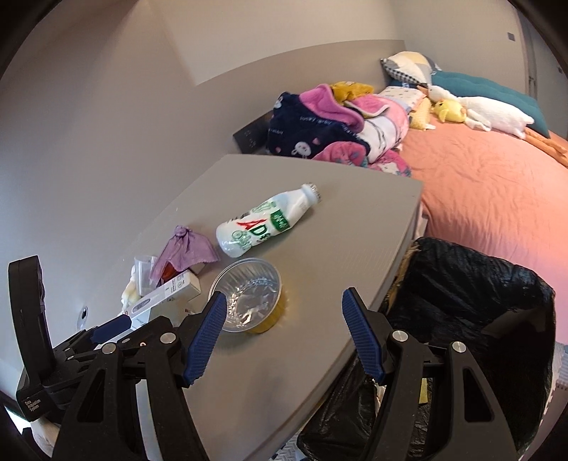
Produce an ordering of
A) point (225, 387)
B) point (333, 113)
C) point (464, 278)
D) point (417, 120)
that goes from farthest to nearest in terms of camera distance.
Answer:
point (417, 120), point (333, 113), point (464, 278), point (225, 387)

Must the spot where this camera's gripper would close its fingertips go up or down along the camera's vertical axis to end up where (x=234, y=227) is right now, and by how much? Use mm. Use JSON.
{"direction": "up", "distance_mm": 51}

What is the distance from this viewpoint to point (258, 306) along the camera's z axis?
22.9 cm

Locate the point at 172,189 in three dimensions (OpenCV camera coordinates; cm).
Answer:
(-27.8, -12.1, 47.8)

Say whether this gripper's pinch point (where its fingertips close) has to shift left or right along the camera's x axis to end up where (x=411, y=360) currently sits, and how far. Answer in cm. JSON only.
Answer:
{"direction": "right", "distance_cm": 4.5}

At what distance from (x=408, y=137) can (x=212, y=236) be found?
3.184ft

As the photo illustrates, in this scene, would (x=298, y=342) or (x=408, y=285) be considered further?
(x=408, y=285)

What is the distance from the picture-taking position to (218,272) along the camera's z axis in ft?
0.922

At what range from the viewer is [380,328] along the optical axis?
8.1cm

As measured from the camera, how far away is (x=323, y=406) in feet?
0.668

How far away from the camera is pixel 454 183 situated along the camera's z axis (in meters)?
0.577

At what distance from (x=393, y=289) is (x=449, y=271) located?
119mm

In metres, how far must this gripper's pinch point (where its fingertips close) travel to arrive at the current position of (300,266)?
0.119

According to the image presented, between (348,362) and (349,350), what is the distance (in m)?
0.061

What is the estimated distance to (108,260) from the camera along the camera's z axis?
0.394m

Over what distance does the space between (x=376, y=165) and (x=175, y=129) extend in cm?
56.1

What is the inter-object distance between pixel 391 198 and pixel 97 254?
598mm

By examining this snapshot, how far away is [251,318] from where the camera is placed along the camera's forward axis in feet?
0.724

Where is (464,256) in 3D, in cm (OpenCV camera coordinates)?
(29.4, 3.0, 26.6)

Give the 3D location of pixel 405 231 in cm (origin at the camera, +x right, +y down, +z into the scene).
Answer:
(14.0, -0.9, 22.7)

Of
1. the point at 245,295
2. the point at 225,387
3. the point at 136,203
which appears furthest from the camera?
the point at 136,203

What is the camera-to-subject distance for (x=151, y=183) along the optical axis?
1.417ft

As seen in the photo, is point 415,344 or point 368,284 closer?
point 415,344

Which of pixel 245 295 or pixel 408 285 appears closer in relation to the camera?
pixel 245 295

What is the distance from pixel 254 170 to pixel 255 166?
14mm

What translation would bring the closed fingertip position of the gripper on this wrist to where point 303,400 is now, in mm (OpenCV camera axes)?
(15, 105, 22)

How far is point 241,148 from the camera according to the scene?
22.94 inches
